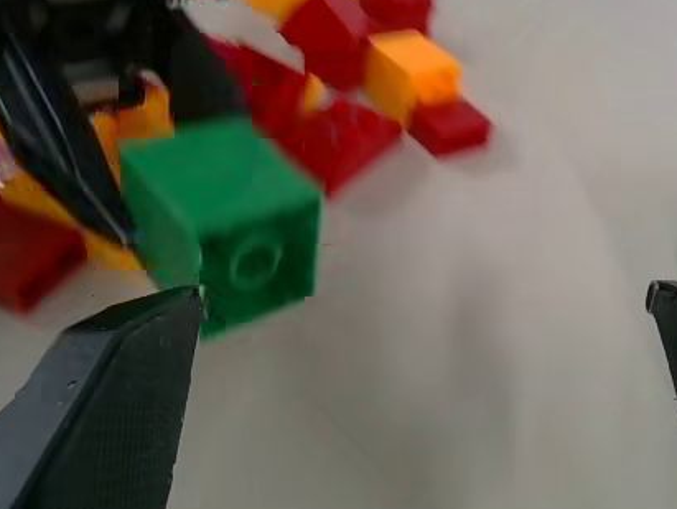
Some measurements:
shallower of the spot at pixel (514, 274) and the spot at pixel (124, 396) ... The spot at pixel (124, 396)
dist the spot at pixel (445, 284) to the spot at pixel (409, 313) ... 0.02 meters
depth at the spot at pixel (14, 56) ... 0.18 meters
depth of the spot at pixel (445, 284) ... 0.23 meters
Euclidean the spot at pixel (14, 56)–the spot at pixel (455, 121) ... 0.18 meters
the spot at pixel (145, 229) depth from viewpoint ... 0.16 meters
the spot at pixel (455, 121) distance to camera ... 0.29 meters
